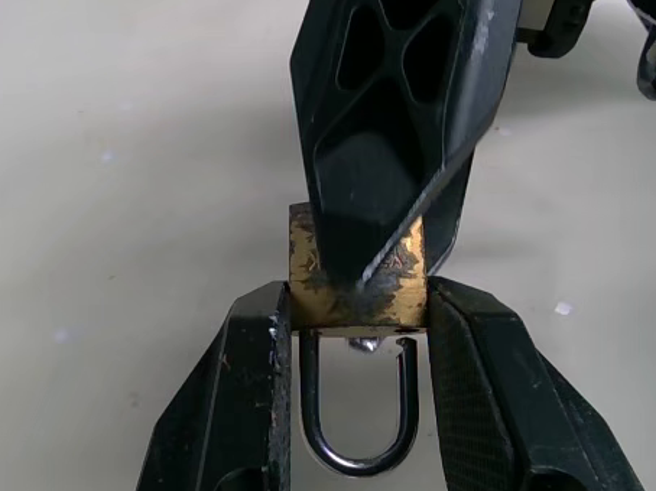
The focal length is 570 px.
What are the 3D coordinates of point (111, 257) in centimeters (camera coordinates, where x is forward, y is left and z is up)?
(21.5, 8.3, -0.5)

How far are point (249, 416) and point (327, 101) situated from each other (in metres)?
0.043

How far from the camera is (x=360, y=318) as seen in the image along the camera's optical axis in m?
0.089

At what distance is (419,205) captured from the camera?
0.254ft

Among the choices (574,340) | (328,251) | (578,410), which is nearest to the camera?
(578,410)

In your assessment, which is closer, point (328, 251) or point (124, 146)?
point (328, 251)

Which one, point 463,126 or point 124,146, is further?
point 124,146

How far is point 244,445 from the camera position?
6.0 cm

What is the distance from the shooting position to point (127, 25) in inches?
12.09

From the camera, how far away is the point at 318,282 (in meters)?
0.090

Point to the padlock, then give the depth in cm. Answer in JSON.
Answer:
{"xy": [385, 308], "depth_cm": 8.9}

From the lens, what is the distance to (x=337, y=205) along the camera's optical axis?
0.271ft

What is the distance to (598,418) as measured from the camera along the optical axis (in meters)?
0.065

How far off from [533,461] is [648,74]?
130 millimetres

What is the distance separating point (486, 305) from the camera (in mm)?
80

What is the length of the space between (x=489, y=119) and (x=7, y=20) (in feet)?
1.087

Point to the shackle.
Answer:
(360,413)

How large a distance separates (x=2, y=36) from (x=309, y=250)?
301mm

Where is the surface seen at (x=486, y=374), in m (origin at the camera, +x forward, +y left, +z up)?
(0.069, -0.019, -0.015)
